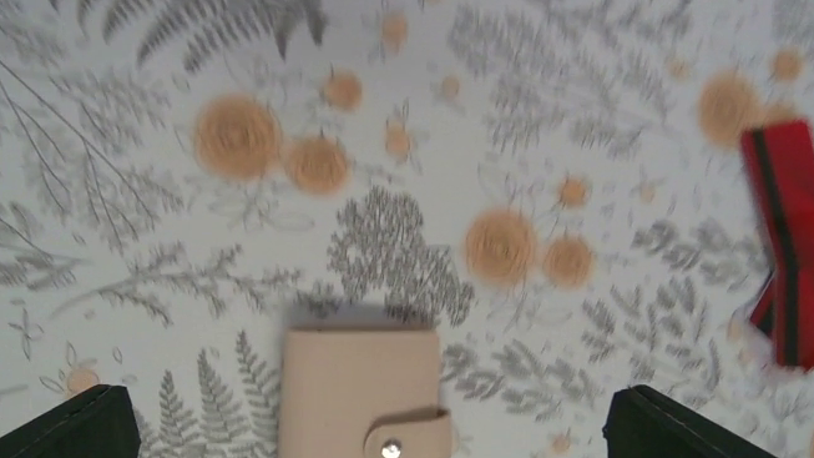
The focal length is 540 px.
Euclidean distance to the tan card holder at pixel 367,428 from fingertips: 0.17 metres.
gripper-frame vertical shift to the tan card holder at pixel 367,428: Down 0.13 metres.
